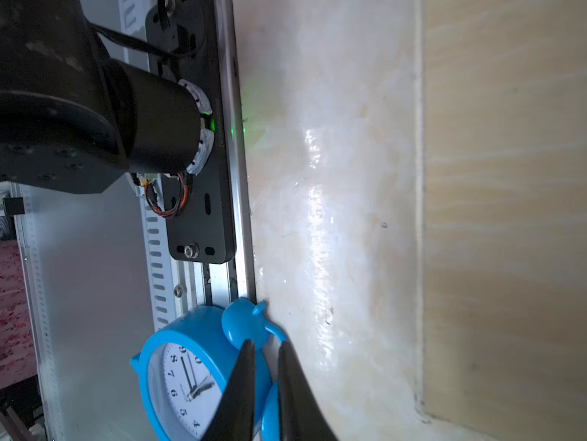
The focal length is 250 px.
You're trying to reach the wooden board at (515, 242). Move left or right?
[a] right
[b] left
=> [a] right
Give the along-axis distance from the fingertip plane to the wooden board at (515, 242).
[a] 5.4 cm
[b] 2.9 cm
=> [b] 2.9 cm
